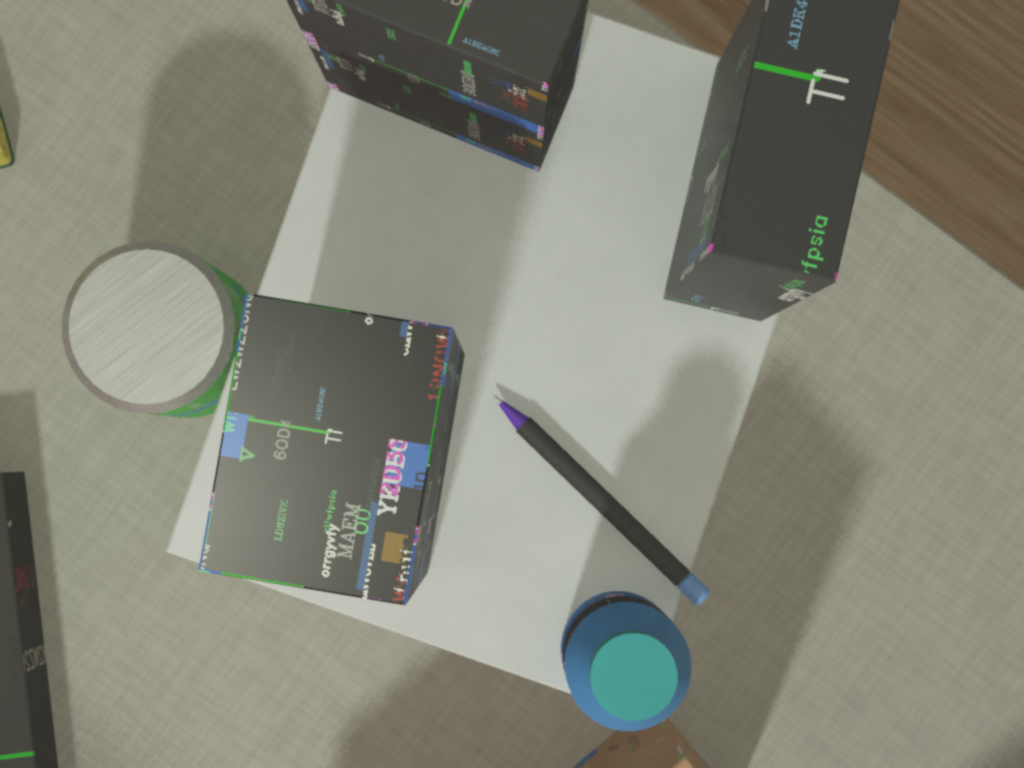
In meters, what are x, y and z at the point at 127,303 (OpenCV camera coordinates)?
(-0.164, -0.034, 0.806)

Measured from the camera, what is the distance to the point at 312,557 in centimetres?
58.3

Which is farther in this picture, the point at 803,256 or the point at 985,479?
the point at 985,479

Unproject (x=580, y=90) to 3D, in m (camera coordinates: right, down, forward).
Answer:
(0.027, -0.117, 0.753)

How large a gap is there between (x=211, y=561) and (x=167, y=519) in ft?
1.109

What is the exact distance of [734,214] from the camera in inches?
22.69

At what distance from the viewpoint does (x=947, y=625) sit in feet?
2.990

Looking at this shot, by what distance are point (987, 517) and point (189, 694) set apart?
394 millimetres

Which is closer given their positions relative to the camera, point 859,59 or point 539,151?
point 859,59

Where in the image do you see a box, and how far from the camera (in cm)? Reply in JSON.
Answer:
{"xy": [780, 155], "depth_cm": 57.7}

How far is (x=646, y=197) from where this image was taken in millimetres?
751

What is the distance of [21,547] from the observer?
0.890 meters

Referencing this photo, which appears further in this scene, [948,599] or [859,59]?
[948,599]

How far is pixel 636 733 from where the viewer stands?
861 millimetres

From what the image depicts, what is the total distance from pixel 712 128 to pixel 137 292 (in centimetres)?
26.6

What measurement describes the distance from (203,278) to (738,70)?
0.280 meters

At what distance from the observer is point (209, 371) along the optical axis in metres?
0.806

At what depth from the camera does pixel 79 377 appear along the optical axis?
80.8cm
